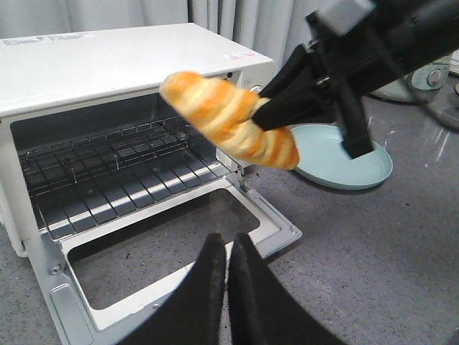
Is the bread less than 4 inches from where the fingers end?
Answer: No.
